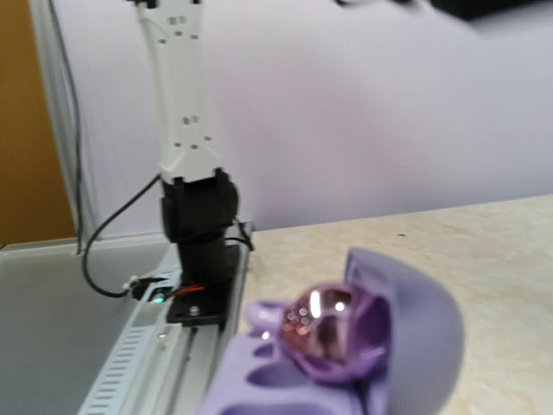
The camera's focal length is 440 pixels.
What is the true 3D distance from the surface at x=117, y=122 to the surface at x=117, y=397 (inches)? 19.4 inches.
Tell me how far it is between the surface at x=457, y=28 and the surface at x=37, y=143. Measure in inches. 31.2 inches.
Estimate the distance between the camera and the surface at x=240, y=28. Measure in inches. 26.3 inches.
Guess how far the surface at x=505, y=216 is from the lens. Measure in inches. 25.1 inches.
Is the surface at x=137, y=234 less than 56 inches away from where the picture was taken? Yes.
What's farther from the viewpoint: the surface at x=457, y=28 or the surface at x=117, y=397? The surface at x=457, y=28.
